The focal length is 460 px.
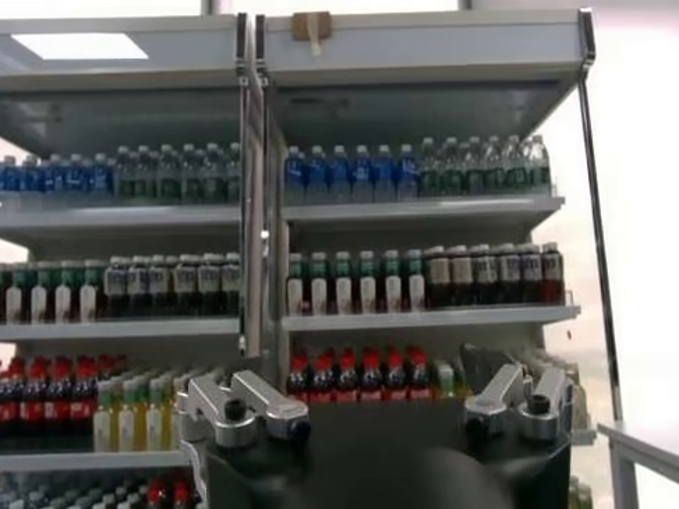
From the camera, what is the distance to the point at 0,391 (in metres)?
1.350

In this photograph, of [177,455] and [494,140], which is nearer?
[177,455]

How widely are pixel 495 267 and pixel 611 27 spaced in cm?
144.6

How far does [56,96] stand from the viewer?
1469 millimetres

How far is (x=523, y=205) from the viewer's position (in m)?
1.402

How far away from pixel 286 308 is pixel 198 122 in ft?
2.392

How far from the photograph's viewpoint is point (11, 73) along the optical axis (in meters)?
1.357

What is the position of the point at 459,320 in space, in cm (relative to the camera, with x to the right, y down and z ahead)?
(35.3, 19.2, 133.9)

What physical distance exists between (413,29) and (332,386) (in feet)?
3.463

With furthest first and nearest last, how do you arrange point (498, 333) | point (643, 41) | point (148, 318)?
point (643, 41)
point (498, 333)
point (148, 318)

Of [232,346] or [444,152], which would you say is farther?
[232,346]

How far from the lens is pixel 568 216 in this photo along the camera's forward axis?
71.57 inches

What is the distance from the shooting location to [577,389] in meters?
1.289

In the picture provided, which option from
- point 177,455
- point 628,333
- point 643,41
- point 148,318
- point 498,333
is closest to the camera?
point 177,455

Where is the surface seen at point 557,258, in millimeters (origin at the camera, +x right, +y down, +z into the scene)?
(657, 13, 1362)

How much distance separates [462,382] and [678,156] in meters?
1.492

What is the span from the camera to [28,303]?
143.0 cm

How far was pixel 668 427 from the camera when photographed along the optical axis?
1.050 metres

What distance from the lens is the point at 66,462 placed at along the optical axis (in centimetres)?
128.7

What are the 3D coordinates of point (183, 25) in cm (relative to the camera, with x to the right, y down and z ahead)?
(-44.3, -65.2, 134.1)

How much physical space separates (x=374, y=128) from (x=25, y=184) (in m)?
1.159

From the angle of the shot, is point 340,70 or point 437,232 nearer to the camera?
point 340,70

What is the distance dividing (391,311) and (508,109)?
2.655ft
